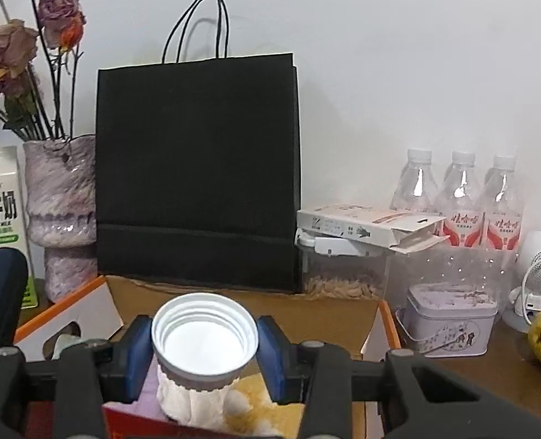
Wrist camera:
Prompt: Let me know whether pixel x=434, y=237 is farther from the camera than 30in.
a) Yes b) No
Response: b)

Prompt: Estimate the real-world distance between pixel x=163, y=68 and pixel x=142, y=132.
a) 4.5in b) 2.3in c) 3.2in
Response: c)

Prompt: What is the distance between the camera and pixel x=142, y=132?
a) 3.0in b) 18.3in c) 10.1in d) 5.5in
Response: b)

